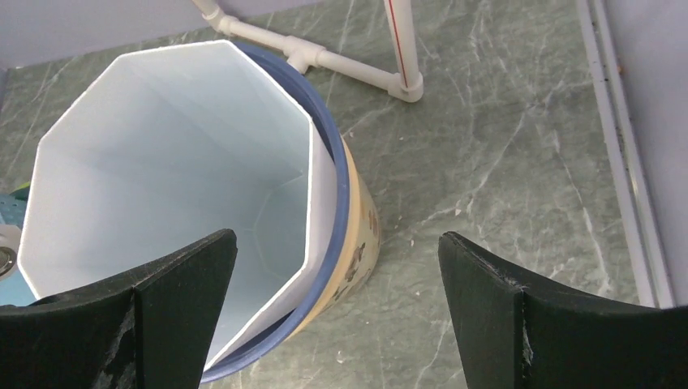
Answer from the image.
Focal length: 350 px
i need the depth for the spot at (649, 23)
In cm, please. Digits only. 43.6
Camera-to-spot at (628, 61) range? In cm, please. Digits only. 48.1
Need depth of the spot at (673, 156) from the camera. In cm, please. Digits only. 41.3
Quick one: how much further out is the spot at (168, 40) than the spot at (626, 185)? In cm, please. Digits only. 23.8
